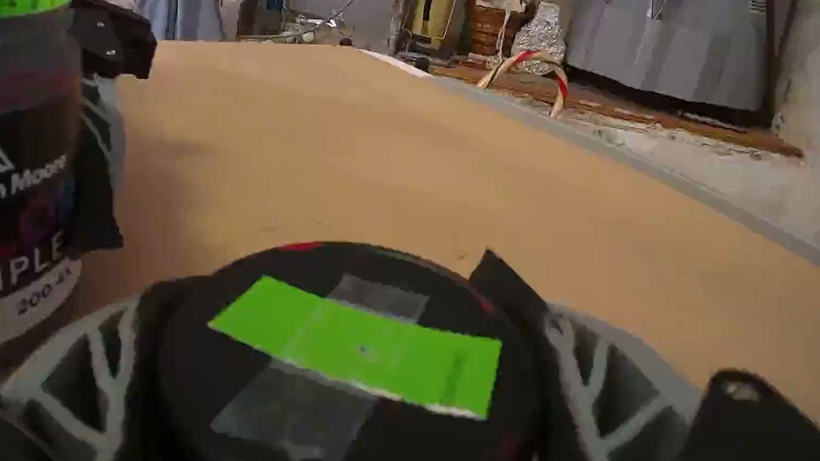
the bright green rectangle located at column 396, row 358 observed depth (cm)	8.9
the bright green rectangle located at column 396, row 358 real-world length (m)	0.050
